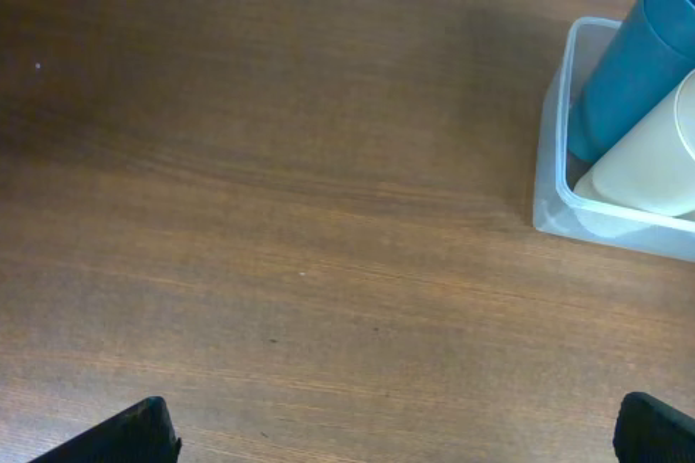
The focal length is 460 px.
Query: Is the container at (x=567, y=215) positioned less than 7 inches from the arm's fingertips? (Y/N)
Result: N
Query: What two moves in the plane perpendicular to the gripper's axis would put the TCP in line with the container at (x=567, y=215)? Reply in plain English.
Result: Shift 5.6 inches to the right and 2.7 inches down.
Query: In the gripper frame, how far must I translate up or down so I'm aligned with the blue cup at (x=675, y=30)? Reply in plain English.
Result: A correction of 2.9 inches up.
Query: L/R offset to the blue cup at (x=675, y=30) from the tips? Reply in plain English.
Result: My estimate is 7.1 inches to the right.
